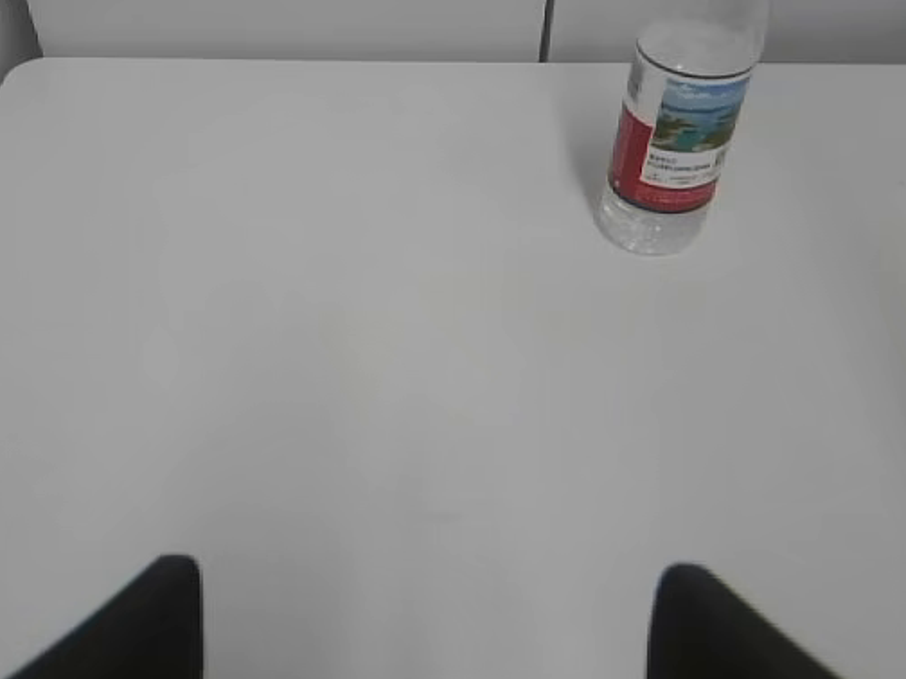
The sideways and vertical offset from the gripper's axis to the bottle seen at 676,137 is 0.139 m to the right and 0.022 m up.
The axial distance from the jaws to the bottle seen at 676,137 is 0.419 m.
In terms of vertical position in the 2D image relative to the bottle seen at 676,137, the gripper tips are further down.
